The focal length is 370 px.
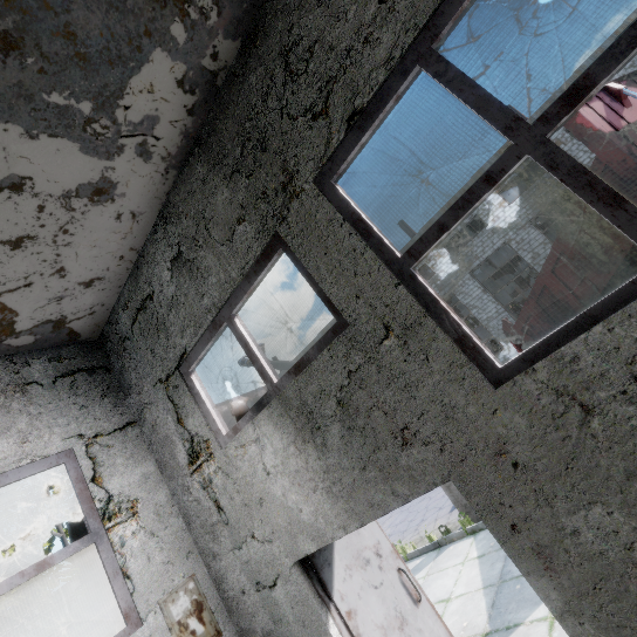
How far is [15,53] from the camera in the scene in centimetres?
291

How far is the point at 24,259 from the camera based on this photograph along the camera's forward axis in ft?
14.7

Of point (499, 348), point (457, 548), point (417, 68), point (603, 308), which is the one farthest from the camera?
point (499, 348)

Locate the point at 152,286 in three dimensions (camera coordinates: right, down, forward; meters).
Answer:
(-2.50, -0.49, 5.50)

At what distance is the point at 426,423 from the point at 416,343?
2.29 ft

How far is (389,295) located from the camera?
339 cm

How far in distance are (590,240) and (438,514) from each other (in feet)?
26.8

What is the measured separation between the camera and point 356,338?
3631 millimetres

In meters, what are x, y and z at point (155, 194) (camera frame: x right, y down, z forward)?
(-2.22, -1.68, 4.91)

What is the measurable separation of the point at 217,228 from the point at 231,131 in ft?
3.71

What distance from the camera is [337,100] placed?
3.43 metres

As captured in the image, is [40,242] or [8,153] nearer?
[8,153]

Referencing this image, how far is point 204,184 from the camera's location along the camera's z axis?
4.60 meters

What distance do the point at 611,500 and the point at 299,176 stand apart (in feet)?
11.9

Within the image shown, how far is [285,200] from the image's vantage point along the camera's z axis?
391cm

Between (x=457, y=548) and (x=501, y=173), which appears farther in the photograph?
(x=457, y=548)

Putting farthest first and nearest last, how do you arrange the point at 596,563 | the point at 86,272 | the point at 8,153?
the point at 86,272 > the point at 8,153 > the point at 596,563

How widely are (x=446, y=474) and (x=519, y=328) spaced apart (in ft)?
33.4

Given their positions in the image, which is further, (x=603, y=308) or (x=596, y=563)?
(x=596, y=563)

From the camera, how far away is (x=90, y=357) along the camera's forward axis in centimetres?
643

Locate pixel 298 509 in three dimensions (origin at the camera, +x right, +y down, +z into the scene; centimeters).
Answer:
(-24, 217, 433)

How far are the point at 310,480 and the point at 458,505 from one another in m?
6.28

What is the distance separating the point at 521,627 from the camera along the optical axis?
5.04 m
